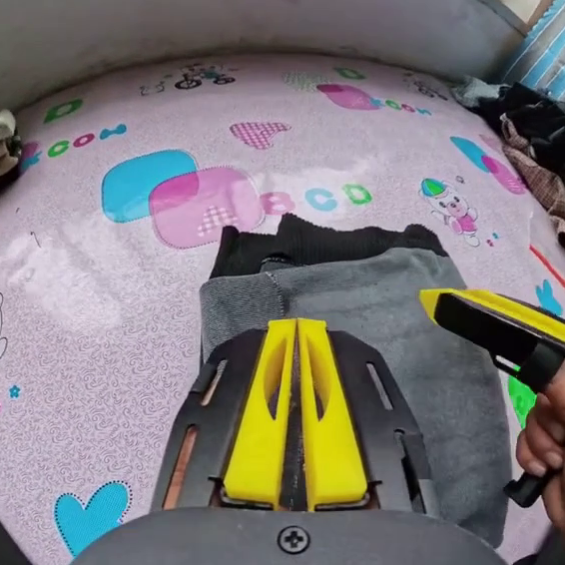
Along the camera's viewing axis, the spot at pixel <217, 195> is 33.1 cm out.
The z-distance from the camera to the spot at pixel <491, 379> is 19.7 cm.
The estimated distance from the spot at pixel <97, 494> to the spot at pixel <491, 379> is 36.0 cm.
